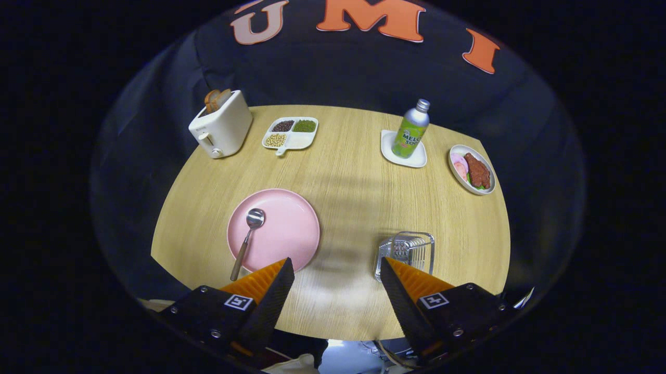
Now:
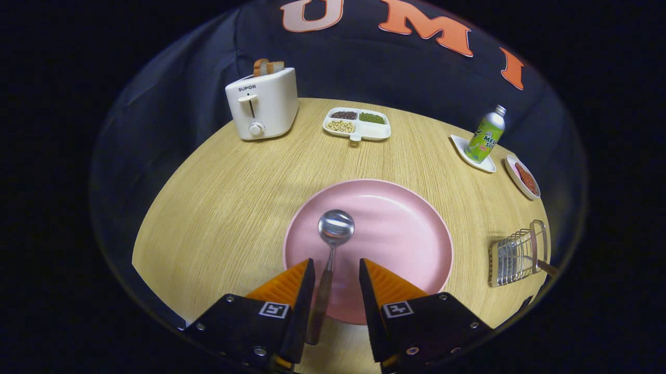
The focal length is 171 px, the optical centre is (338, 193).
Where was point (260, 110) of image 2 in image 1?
[215, 140]
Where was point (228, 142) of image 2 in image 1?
[204, 158]
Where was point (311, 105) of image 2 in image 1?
[264, 115]
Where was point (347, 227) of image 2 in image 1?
[259, 219]
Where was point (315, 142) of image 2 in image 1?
[256, 156]
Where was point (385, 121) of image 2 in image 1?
[314, 128]
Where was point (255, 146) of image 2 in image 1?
[220, 162]
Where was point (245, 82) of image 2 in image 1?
[199, 122]
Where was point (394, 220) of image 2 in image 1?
[290, 215]
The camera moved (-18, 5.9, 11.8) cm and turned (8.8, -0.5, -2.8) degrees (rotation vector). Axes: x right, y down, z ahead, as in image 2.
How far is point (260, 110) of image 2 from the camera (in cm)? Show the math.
In image 1: (215, 140)
Lens distortion: too large to triangulate
Depth ≈ 27.2 cm
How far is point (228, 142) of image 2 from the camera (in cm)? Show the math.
In image 1: (204, 158)
Lens distortion: too large to triangulate
Depth ≈ 35.4 cm
